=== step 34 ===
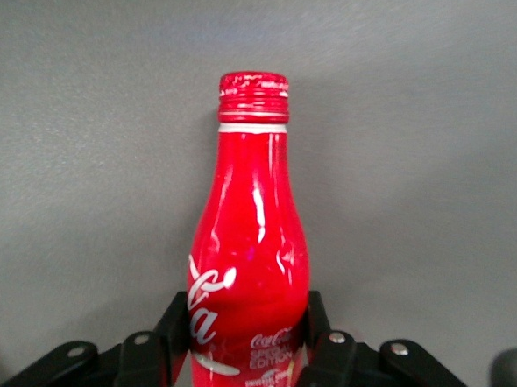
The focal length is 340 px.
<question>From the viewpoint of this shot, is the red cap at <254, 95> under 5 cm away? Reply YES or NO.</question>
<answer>NO</answer>
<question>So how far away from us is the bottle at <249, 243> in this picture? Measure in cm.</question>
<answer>12.3 cm</answer>
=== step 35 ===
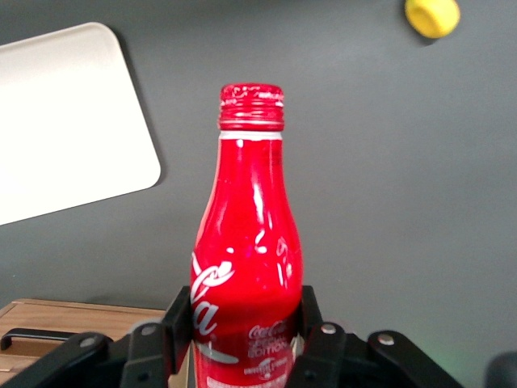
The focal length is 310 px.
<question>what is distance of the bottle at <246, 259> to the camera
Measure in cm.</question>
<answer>12.1 cm</answer>
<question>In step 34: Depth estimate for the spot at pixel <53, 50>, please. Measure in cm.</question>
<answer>16.0 cm</answer>
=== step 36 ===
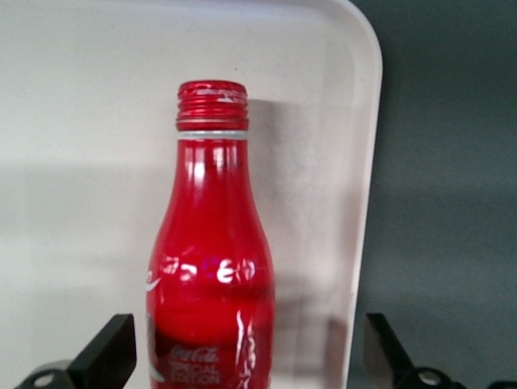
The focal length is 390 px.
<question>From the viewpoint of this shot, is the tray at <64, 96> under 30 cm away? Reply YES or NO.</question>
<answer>YES</answer>
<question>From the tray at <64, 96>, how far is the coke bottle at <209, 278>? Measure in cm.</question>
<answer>12.0 cm</answer>
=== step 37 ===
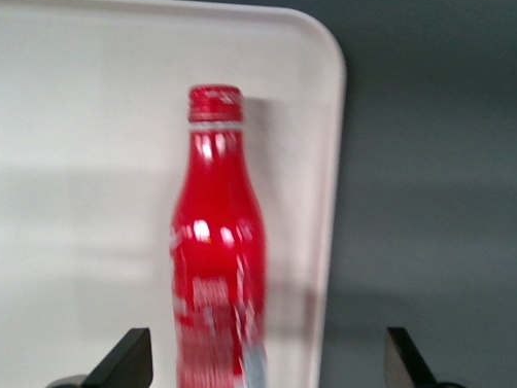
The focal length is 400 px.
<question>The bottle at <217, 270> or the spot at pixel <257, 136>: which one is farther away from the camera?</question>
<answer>The spot at pixel <257, 136></answer>
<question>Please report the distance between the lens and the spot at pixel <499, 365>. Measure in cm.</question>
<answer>24.5 cm</answer>
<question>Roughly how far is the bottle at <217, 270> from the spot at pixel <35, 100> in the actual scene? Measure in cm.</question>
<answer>15.6 cm</answer>
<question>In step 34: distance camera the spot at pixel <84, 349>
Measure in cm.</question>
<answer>10.4 cm</answer>
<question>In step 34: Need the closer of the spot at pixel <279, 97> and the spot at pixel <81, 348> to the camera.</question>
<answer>The spot at pixel <81, 348></answer>
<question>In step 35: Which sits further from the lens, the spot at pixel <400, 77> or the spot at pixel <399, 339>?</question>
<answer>The spot at pixel <400, 77></answer>
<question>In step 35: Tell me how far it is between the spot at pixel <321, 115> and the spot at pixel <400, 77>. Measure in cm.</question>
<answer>14.3 cm</answer>
